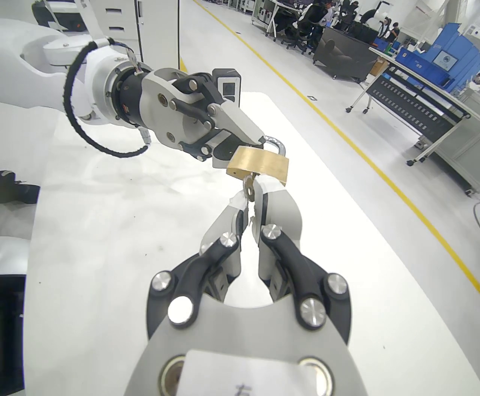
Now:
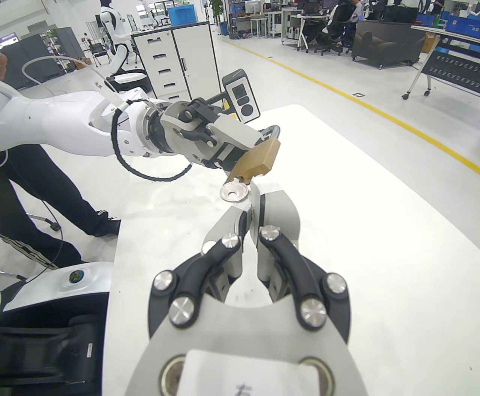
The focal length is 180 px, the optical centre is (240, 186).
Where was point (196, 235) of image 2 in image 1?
[145, 220]
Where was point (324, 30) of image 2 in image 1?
[294, 24]
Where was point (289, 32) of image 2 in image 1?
[261, 14]
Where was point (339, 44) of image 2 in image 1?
[304, 43]
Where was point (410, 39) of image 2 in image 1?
[364, 58]
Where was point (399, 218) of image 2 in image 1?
[339, 219]
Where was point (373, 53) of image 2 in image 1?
[331, 62]
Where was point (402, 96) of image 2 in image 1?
[346, 109]
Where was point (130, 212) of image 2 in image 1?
[53, 182]
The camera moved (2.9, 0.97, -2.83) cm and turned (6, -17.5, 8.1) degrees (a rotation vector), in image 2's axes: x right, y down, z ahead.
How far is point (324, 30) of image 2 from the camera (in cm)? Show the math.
Same point in image 1: (294, 24)
Lens distortion: too large to triangulate
Depth ≈ 415.1 cm
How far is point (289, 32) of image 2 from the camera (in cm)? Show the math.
Same point in image 1: (261, 14)
Lens distortion: too large to triangulate
Depth ≈ 460.0 cm
